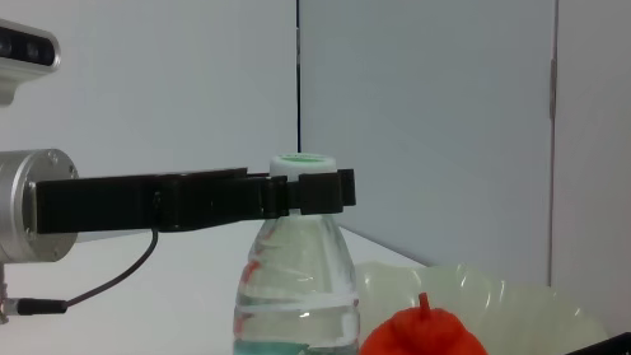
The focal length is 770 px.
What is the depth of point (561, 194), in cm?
61.6
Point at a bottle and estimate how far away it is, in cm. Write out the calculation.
Position in the image: (297, 323)
Edges: (237, 301), (356, 303)
Apparent size = √((356 - 237)² + (303 - 301)²) = 119 px
Physical size ≈ 5.7 cm
Depth = focal length · physical size / apparent size = 770 · 5.7 / 119 = 36.9 cm
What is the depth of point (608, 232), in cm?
57.9
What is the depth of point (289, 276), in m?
0.351
